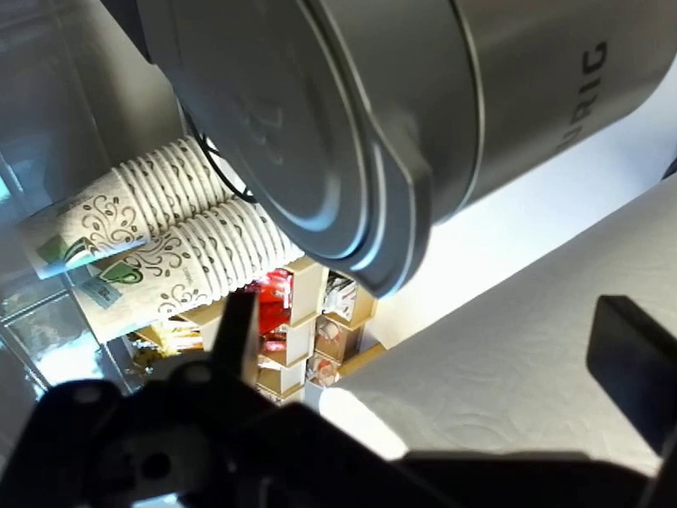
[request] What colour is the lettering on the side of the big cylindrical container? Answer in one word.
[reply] Black
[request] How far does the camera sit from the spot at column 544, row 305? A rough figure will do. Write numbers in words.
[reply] Thirty centimetres
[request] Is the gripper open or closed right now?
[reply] The gripper is open, with its fingers spread wide apart.
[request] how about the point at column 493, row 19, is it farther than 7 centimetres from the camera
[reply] Yes
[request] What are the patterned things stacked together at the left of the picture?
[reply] They are stacks of paper coffee cups.
